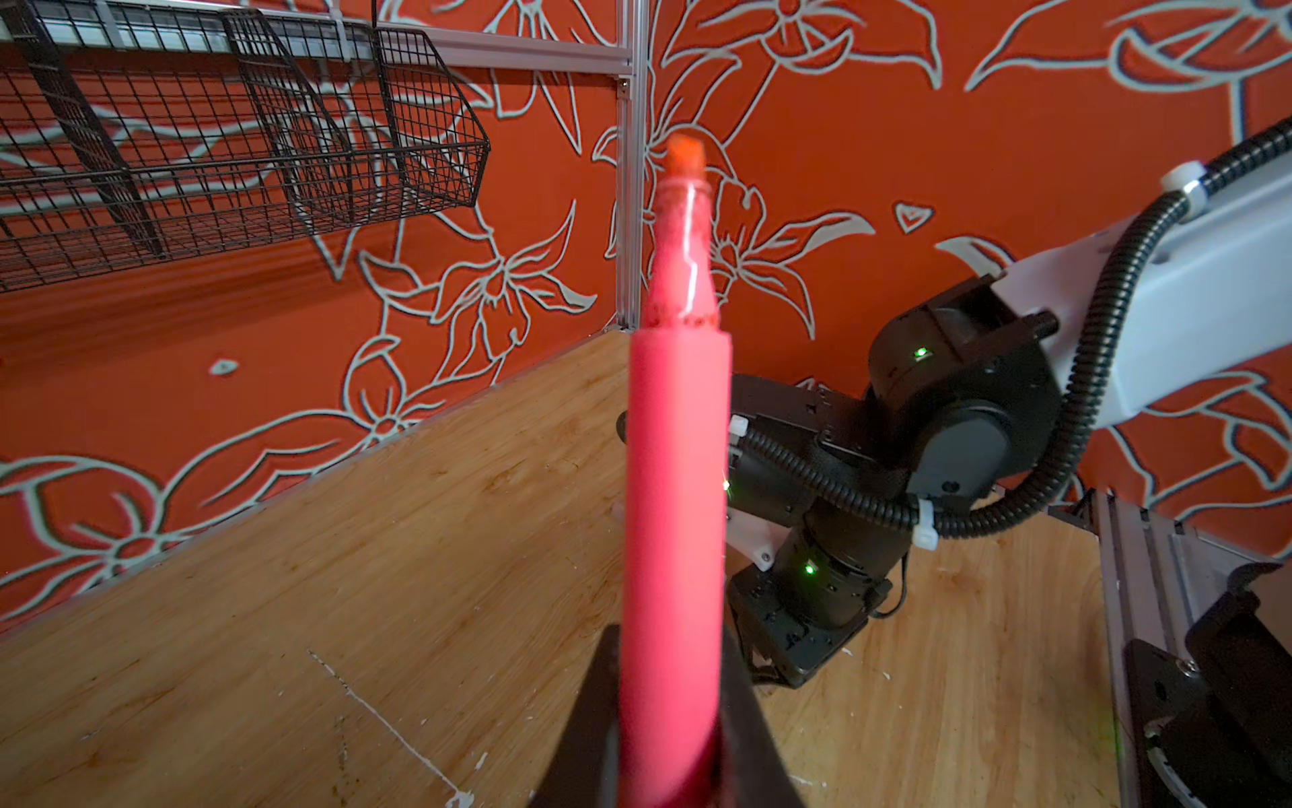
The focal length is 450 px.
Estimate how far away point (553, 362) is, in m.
0.73
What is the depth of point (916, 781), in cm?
30.9
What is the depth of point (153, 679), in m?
0.34
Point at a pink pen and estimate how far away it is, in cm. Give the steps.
Position in the image: (679, 351)
Endpoints: (627, 471), (725, 474)
Span in pixels = √((725 - 627)² + (474 - 471)²) = 98 px
Physical span ≈ 1.4 cm
Distance from the camera = focal length · physical span / span in pixels = 450 · 1.4 / 98 = 6.4 cm
